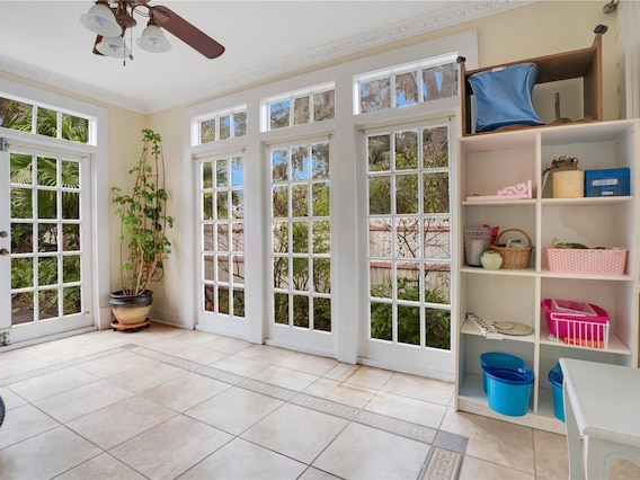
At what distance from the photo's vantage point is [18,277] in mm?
3407

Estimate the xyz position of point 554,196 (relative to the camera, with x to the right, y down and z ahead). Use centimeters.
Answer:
(135, -25, 200)

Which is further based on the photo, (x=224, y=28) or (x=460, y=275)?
(x=224, y=28)

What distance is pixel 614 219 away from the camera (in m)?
2.10

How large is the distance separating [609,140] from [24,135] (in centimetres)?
482

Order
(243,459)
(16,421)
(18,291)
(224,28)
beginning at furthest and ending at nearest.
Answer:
(18,291), (224,28), (16,421), (243,459)

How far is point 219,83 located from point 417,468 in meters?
3.74

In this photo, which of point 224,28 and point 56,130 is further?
point 56,130

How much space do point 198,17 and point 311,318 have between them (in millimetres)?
2626

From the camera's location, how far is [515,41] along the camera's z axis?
2.34 meters

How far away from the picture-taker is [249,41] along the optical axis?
9.57 ft

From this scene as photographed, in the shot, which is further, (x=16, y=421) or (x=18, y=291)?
(x=18, y=291)

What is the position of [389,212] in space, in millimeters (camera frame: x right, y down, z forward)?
(572, -229, 2860)

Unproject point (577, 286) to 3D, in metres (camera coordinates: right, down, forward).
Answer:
(1.61, 0.29, 2.18)

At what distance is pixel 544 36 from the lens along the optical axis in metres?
2.27

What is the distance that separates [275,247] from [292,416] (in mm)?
1702

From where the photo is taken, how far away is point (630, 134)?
1.84 metres

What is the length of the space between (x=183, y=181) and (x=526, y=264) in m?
3.55

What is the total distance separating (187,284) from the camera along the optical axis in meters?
4.01

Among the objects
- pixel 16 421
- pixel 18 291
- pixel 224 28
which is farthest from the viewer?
pixel 18 291

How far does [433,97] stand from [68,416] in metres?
3.30

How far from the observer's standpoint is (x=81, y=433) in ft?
6.36

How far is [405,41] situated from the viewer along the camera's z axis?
2722mm
